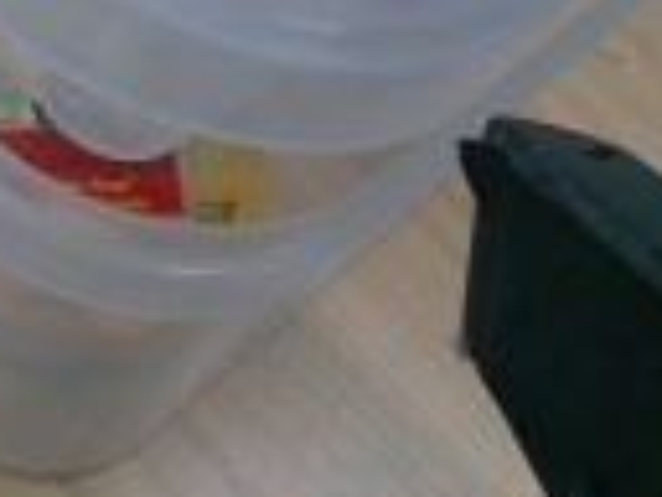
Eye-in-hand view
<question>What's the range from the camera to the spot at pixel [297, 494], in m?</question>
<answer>0.222 m</answer>
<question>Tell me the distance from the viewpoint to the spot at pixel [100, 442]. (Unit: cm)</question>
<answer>19.8 cm</answer>
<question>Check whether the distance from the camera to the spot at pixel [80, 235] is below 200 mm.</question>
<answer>Yes</answer>
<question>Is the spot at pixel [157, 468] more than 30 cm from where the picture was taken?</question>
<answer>No</answer>
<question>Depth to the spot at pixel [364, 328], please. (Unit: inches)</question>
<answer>9.6 in</answer>
